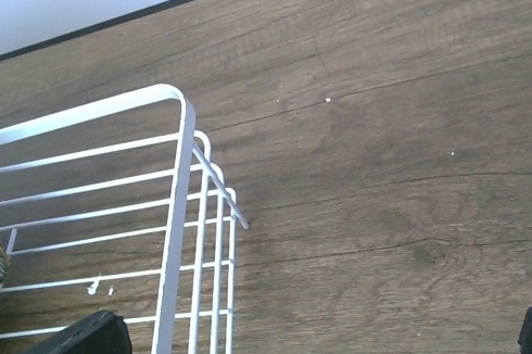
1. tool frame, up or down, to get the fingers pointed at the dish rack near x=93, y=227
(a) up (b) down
b
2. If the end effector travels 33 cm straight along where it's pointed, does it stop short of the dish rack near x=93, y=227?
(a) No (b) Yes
a
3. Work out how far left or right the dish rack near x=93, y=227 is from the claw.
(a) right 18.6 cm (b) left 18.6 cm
b
